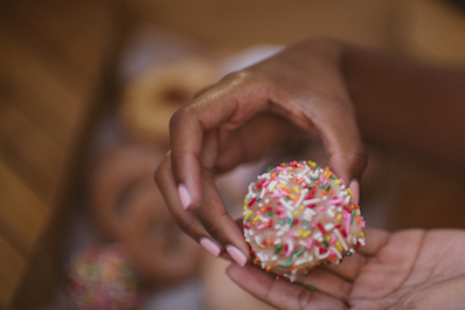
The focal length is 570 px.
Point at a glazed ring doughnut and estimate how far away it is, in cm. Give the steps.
Pixel: (157, 241)
Opposite edges: (136, 190), (178, 282)
Size in the image = √((178 − 136)² + (282 − 190)²) = 101 px
Actual size ≈ 7.0 cm
Depth = focal length × actual size ÷ size in the image = 570 × 7.0 ÷ 101 = 39.5 cm
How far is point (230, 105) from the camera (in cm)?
27.0
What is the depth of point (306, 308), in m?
0.258
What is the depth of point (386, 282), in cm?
27.8
